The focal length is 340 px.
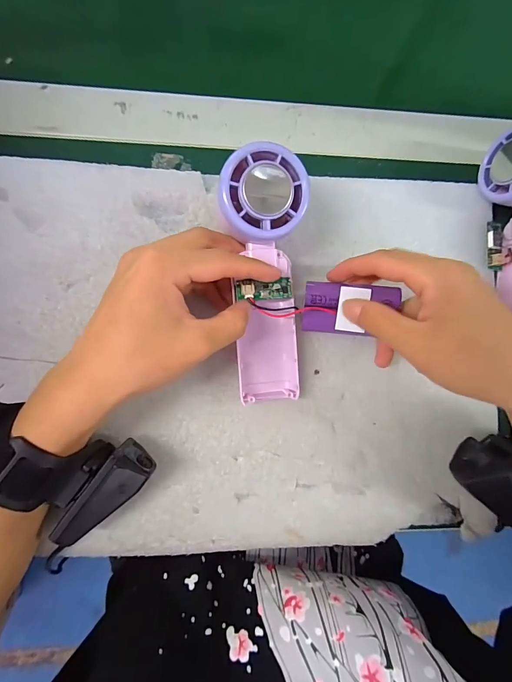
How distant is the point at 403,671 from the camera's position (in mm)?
182

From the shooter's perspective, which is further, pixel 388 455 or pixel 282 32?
pixel 282 32

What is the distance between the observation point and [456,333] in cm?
18.7

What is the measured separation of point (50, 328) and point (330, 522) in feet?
0.810

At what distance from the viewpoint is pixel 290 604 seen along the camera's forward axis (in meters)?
0.230

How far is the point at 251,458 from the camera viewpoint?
256mm

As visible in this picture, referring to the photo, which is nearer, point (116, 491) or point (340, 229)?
point (116, 491)

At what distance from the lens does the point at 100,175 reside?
250 millimetres

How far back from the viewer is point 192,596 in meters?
0.248

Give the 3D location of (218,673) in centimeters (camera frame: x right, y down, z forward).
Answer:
(-2.4, 20.8, 21.6)

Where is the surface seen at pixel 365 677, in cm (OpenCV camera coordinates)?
(6.0, 18.5, 18.9)

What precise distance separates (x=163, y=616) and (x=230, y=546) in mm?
61

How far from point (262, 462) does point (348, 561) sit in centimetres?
15.5

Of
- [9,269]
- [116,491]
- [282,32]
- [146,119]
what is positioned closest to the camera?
[116,491]

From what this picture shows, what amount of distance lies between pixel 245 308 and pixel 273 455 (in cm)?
11.3

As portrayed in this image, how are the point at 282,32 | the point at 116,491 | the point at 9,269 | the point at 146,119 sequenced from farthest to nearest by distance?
the point at 282,32, the point at 146,119, the point at 9,269, the point at 116,491

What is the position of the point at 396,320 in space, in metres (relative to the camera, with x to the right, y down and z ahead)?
(0.086, -0.012, 0.210)

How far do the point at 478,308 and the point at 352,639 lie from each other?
20.4 centimetres

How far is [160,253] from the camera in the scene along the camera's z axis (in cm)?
18.6

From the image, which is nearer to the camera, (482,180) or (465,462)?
(465,462)

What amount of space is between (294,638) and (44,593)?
1042mm

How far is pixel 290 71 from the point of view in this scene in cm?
80.3

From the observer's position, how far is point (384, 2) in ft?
2.225
